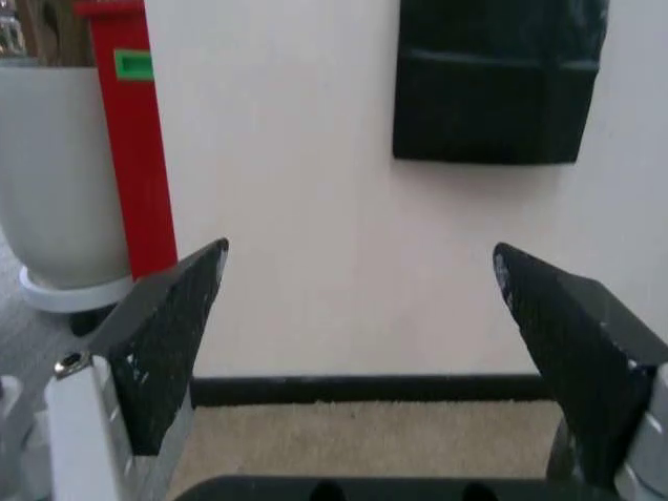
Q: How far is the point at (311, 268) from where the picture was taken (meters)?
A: 0.648 m
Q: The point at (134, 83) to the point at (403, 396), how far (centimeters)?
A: 74.2 cm
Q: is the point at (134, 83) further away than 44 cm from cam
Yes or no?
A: yes
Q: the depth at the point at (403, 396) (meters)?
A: 0.749 m
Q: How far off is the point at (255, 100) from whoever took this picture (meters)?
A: 0.550 m
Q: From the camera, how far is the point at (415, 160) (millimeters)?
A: 573 mm
